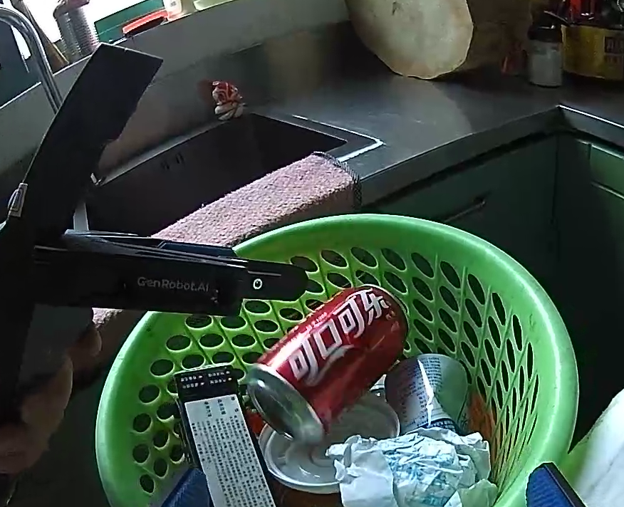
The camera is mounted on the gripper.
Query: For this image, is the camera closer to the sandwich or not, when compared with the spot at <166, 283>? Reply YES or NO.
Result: Not in frame.
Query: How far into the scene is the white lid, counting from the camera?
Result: 0.248 metres.
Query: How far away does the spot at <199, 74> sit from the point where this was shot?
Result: 0.796 metres.
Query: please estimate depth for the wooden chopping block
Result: 0.672 metres.
